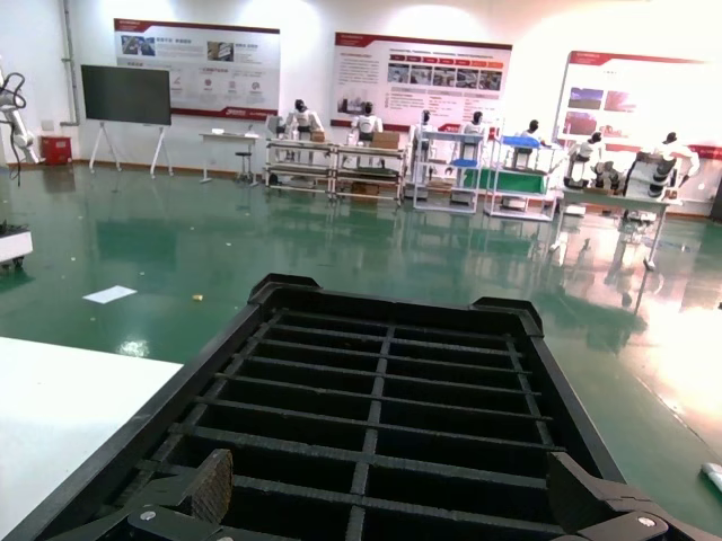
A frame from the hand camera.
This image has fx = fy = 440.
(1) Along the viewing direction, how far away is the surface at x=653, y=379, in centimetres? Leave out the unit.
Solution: 236.3
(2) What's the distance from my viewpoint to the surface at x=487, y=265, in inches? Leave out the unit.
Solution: 152.2
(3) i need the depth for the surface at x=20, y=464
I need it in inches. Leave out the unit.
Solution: 17.6
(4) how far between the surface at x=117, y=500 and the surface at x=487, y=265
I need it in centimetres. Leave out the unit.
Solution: 381.2
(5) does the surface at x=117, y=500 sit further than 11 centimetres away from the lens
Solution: yes
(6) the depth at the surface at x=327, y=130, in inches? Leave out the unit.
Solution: 261.7
